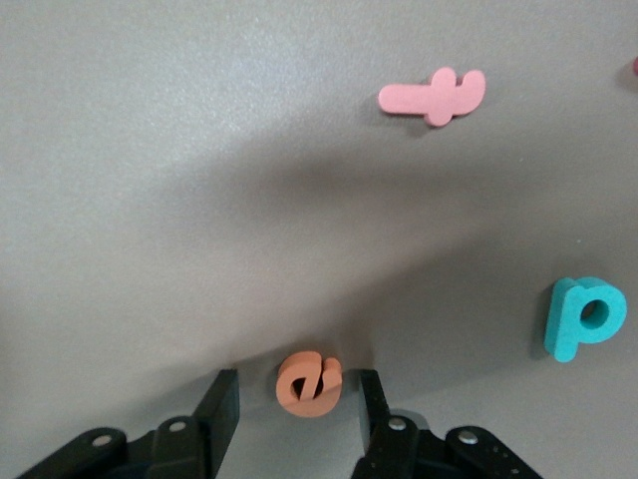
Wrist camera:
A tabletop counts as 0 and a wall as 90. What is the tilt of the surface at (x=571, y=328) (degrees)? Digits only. 1
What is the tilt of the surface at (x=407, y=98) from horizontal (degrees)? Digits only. 4
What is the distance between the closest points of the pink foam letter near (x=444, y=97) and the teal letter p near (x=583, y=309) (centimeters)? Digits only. 7.2
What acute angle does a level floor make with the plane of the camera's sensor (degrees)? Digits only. 14
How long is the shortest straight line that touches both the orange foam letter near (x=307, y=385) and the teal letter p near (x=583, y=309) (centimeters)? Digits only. 7.9
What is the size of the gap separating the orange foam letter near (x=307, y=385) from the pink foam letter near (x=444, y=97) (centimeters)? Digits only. 9.1
